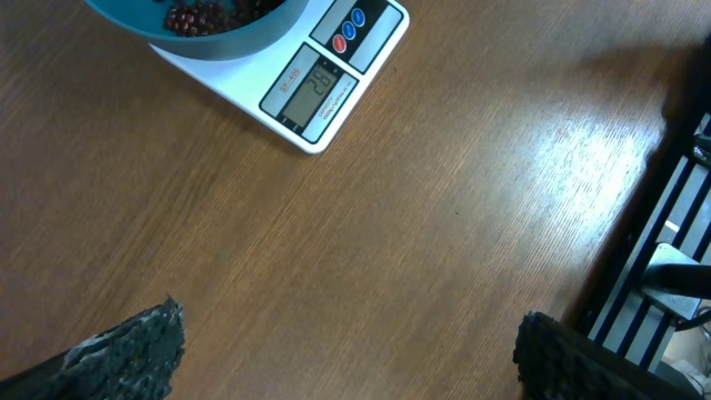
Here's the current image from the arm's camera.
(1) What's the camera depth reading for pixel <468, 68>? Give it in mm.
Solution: 327mm
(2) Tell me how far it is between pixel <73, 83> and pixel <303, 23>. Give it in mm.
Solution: 203mm
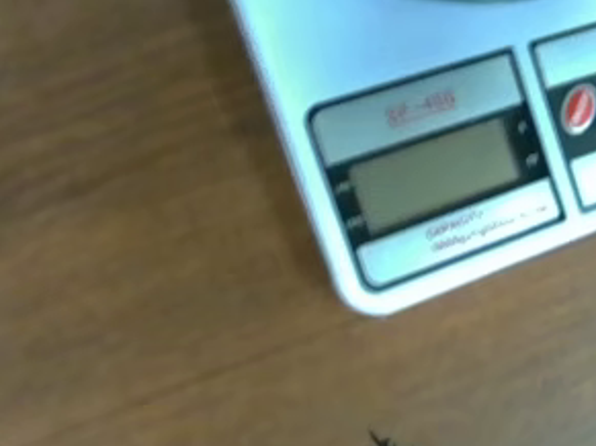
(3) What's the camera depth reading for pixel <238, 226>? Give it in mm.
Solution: 207mm
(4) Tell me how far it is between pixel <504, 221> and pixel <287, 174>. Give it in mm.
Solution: 69mm
